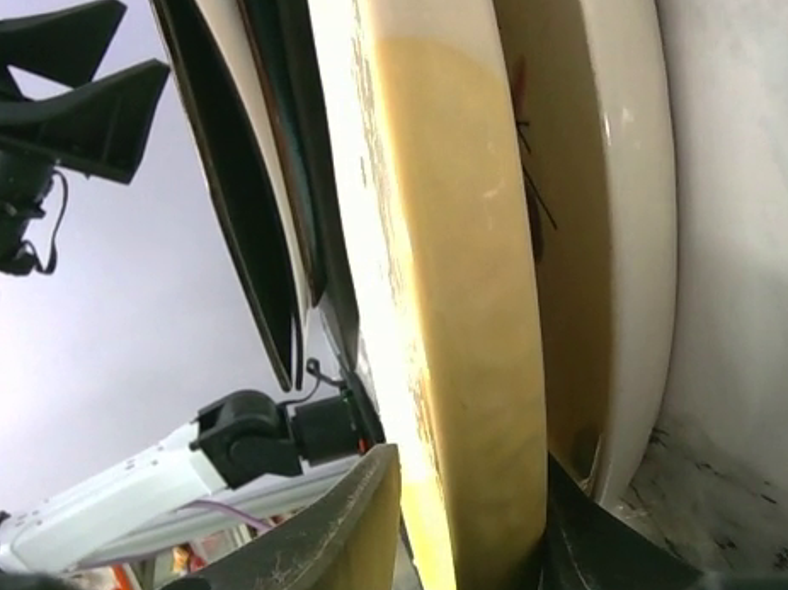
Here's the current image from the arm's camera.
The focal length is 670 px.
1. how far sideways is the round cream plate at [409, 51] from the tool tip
left 0.1 in
